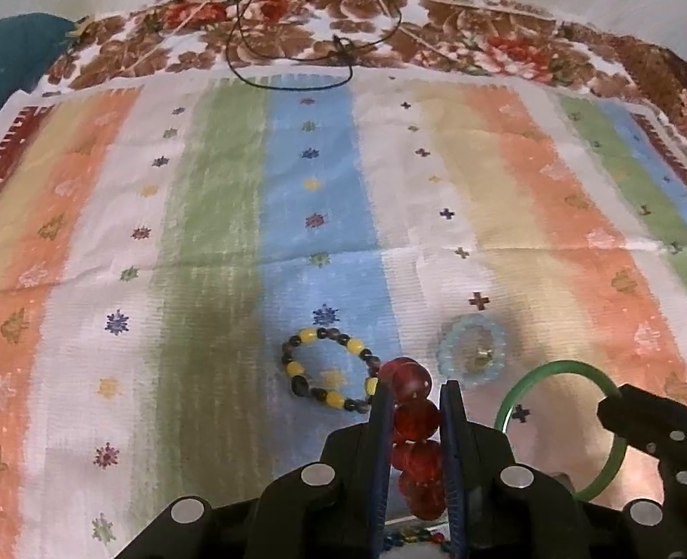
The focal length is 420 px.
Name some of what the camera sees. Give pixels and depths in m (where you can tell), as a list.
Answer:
- pale blue bead bracelet (473, 356)
- red bead bracelet (411, 423)
- floral blanket (408, 30): 0.734 m
- yellow-and-dark bead bracelet (329, 370)
- green bangle (545, 372)

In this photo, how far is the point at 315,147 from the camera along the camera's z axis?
1.668ft

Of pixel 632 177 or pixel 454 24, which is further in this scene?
pixel 454 24

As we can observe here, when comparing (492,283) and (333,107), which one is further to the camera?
(333,107)

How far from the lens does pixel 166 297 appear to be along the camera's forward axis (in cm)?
35.8

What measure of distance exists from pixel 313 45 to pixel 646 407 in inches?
30.05

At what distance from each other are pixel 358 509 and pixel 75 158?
23.38 inches

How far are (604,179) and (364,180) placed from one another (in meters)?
0.368

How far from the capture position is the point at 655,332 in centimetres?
36.2

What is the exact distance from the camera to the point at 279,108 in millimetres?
560

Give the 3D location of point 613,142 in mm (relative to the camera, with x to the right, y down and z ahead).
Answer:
(466, -250, 607)

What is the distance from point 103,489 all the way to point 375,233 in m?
0.337

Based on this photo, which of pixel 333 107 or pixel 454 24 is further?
pixel 454 24

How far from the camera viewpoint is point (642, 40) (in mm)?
819

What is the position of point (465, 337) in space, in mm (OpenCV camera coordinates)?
(105, 50, 350)

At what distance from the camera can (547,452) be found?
0.930 ft

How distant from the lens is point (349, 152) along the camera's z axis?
1.660 feet

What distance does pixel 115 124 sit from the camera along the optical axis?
52.8cm
